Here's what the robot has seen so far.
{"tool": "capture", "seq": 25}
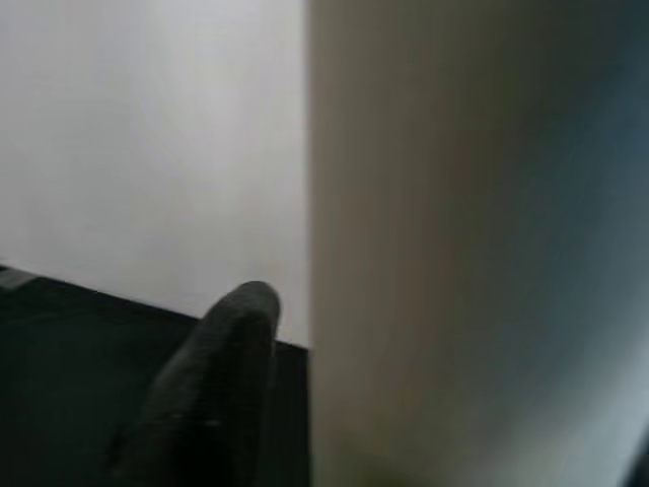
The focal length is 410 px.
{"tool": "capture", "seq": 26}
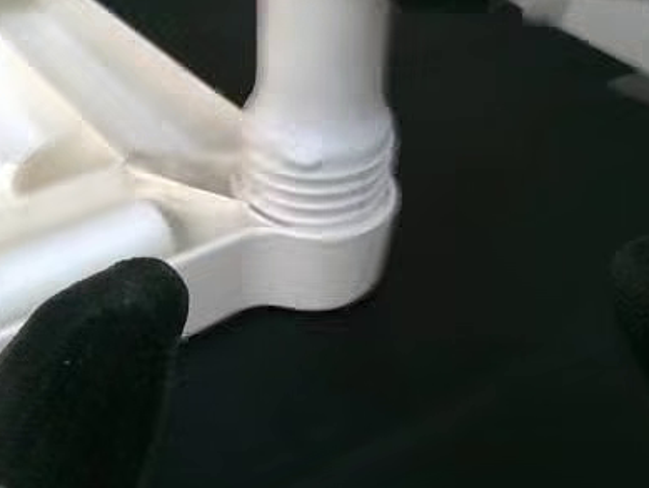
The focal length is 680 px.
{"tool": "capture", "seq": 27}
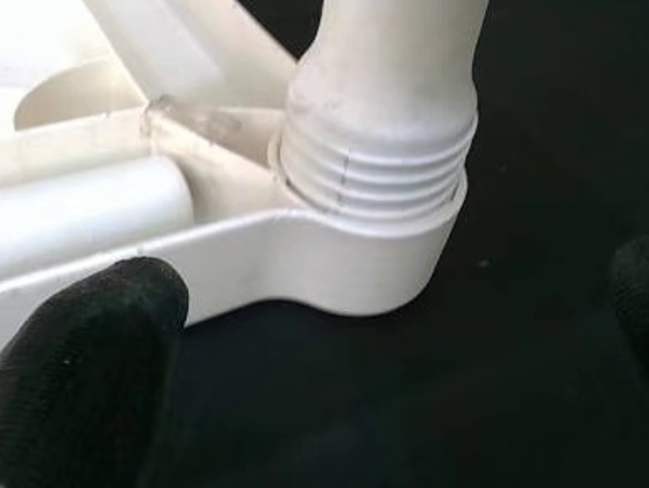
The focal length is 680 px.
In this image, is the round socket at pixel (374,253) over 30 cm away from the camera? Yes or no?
No
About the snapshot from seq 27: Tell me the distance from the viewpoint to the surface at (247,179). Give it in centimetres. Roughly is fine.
18 cm
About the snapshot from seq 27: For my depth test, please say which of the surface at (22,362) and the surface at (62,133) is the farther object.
The surface at (62,133)
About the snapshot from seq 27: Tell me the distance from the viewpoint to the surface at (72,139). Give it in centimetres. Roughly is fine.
18 cm
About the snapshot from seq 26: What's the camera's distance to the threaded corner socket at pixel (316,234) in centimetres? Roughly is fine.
20 cm
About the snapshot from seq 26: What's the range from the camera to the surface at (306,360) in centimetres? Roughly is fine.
21 cm
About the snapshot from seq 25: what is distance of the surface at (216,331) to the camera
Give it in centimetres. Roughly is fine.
7 cm
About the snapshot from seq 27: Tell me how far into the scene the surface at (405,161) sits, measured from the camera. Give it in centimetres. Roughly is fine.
16 cm
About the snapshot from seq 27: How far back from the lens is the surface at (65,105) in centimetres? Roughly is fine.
19 cm
